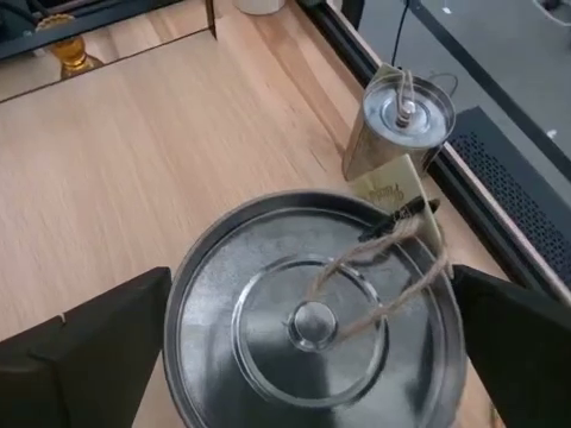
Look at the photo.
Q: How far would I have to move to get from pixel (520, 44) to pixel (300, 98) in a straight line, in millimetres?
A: 1695 mm.
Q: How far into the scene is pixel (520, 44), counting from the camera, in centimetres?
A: 166.4 cm.
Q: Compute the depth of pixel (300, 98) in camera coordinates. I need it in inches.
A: 16.8 in.
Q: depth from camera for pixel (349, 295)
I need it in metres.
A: 0.103 m.
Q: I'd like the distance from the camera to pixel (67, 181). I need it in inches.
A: 8.4 in.
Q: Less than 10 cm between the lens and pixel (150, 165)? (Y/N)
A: N.
